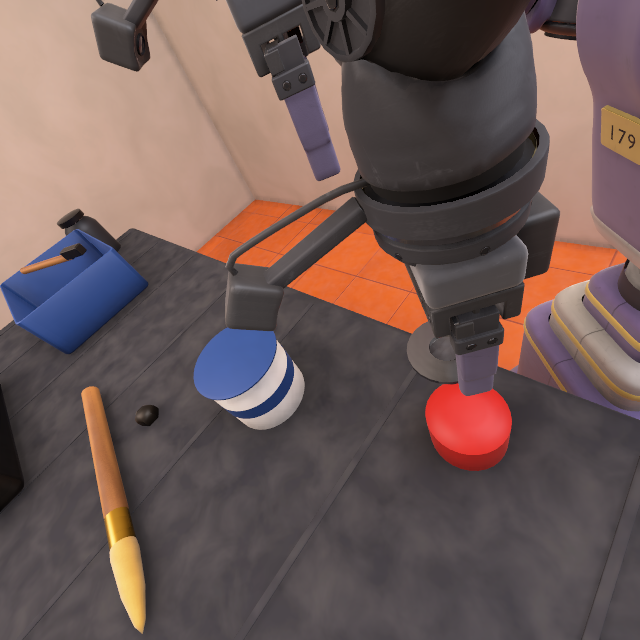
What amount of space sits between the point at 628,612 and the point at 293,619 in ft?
0.802

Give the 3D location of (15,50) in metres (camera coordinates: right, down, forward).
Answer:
(-1.380, -1.221, 1.474)

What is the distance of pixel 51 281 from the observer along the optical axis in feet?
2.792

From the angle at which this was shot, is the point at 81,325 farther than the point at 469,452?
Yes

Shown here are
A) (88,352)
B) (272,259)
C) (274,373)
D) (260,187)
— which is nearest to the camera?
(274,373)

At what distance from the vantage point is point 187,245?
7.617 feet

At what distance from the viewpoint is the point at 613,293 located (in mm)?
448

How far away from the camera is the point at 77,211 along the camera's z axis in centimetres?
87.2

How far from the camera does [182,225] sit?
7.390 feet

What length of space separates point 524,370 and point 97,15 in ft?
2.620

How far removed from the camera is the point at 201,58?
180.4cm

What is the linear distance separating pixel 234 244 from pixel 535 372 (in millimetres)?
2010

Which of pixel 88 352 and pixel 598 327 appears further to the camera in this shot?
pixel 88 352

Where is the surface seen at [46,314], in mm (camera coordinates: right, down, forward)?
(-525, -11, 625)

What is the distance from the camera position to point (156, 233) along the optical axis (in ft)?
7.045

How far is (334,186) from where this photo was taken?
1904 millimetres

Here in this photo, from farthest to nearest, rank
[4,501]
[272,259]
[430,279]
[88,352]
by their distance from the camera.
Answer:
[272,259] → [88,352] → [4,501] → [430,279]

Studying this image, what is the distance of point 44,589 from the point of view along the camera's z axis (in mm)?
374

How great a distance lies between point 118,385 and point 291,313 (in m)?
0.328

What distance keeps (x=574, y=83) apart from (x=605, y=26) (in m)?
0.972

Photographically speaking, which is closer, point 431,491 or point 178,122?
point 431,491

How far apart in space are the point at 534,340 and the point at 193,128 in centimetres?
232.7

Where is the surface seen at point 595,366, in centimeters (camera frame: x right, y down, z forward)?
(40.0, 6.7, 47.2)
